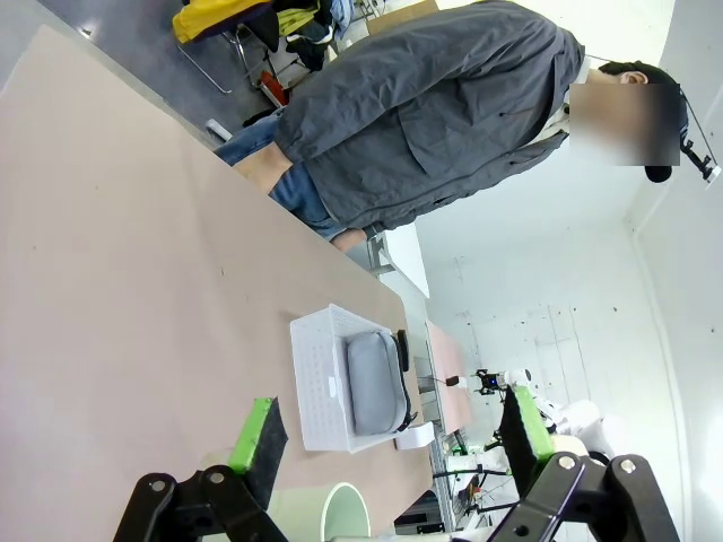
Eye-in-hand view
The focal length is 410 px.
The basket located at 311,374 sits 0.570 metres from the camera.
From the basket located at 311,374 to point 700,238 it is 2.975 metres.
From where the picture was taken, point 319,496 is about 0.277 metres away.
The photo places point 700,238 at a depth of 2.206 metres.
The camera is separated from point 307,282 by 0.693 metres.
